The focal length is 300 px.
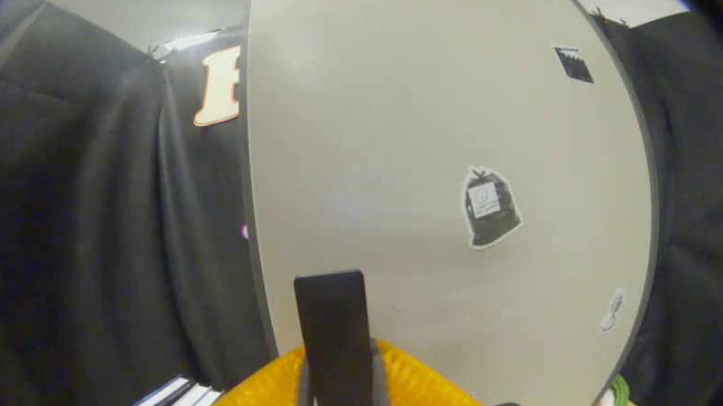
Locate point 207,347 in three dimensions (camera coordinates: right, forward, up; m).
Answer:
(-0.451, 0.698, -0.480)

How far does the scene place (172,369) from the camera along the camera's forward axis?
2.067ft

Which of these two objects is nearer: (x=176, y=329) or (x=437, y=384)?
(x=437, y=384)

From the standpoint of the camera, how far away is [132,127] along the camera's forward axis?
627 millimetres

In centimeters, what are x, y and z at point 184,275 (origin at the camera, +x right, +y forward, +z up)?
(-49.2, 70.7, -22.2)

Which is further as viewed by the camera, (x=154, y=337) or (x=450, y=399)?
(x=154, y=337)

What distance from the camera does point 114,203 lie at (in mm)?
615

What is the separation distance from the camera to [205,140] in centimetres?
65.3

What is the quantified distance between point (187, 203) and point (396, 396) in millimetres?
756

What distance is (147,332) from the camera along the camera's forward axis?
61.2cm

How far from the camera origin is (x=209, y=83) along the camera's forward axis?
0.621 m

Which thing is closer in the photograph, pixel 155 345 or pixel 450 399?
pixel 450 399

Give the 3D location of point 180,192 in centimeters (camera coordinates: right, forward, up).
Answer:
(-47.4, 68.6, 4.2)

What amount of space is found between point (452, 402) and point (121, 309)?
874 millimetres

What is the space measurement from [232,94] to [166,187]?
0.359 metres

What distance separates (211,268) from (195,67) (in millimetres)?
627

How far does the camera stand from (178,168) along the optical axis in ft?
2.236

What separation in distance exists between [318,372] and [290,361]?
15 mm

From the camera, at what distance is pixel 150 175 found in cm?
70.8

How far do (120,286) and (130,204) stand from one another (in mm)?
265

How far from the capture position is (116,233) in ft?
1.999
